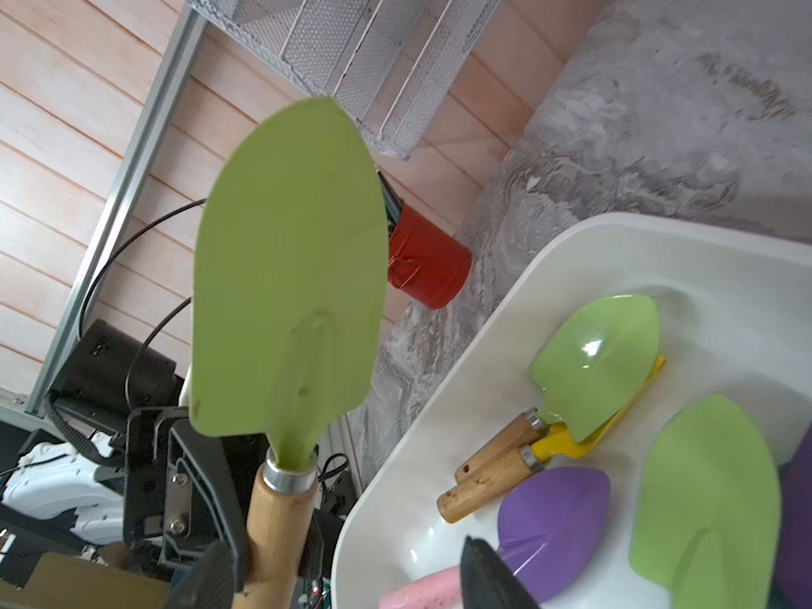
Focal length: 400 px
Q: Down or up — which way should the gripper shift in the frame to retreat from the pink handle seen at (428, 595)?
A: Up.
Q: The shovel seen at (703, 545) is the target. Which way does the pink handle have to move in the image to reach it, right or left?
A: Right.
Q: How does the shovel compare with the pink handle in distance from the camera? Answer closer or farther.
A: Closer.
